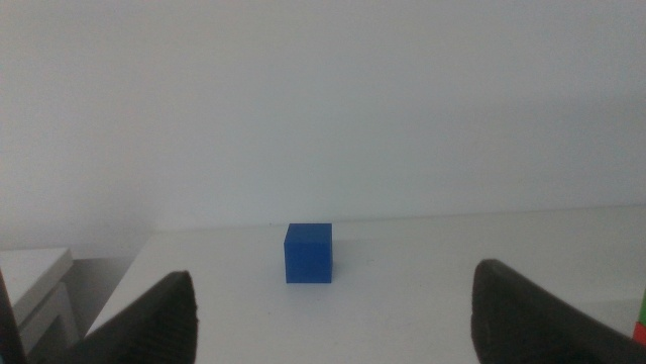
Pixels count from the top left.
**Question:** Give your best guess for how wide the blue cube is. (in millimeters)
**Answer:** 51

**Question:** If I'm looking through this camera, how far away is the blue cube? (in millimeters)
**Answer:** 501

